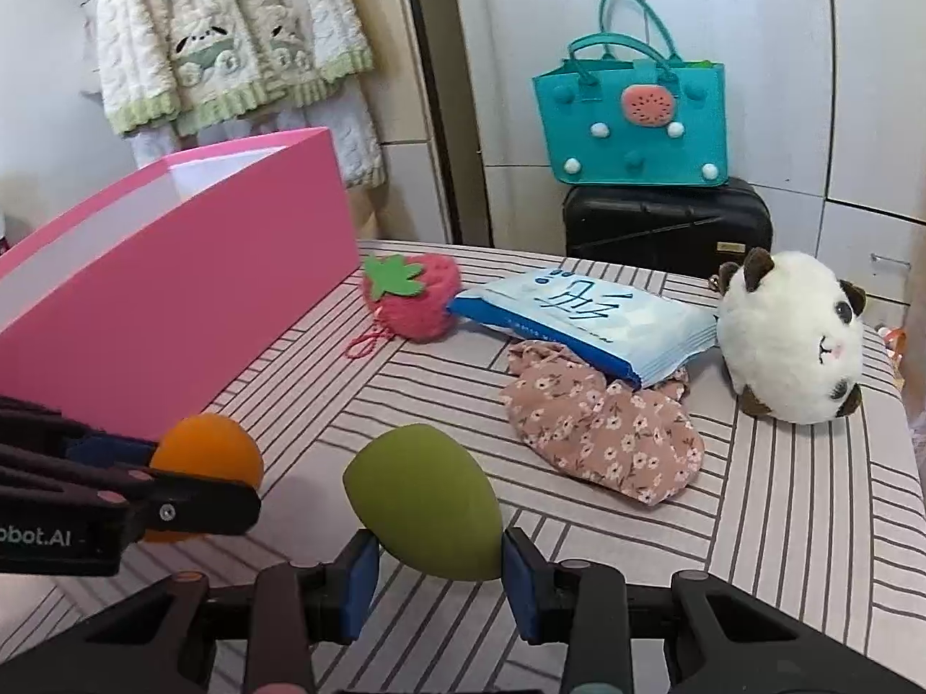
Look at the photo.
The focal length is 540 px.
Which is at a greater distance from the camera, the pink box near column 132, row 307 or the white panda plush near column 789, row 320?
The pink box.
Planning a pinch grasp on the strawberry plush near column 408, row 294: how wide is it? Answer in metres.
Roughly 0.049 metres.
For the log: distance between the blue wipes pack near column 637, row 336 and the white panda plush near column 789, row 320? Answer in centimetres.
Roughly 6.6 centimetres.
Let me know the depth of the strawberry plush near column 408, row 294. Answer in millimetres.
Roughly 268 millimetres.
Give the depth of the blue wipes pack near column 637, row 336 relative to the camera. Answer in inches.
Roughly 8.4 inches.
